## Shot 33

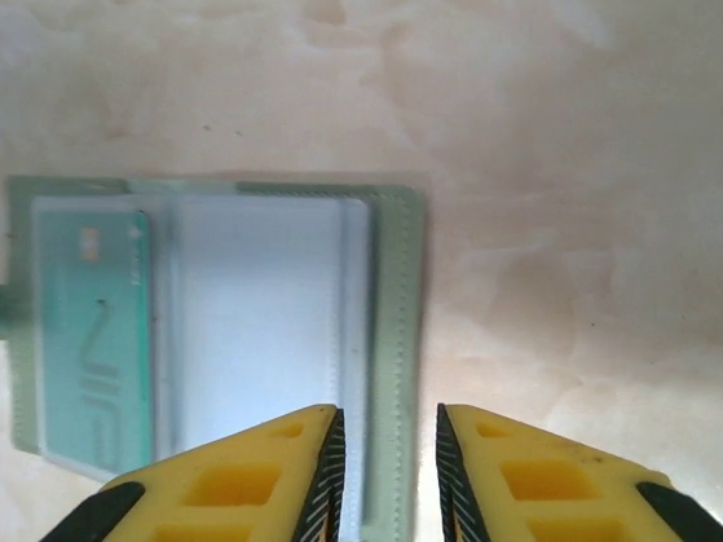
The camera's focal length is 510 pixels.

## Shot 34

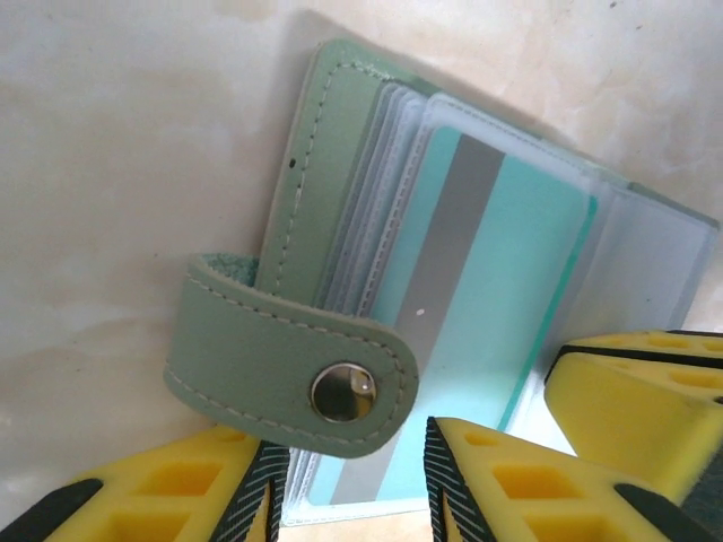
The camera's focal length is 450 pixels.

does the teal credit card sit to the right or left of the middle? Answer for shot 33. Left.
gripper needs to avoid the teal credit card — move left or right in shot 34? Left.
